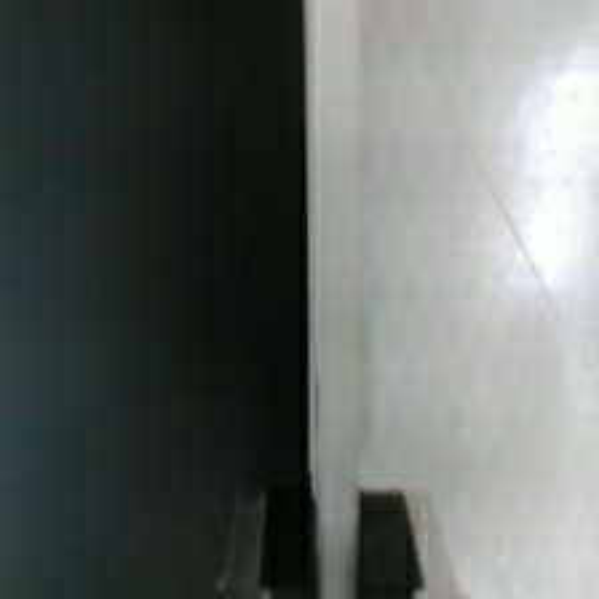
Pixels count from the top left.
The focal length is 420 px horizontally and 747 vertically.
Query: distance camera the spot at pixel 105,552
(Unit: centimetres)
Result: 12 centimetres
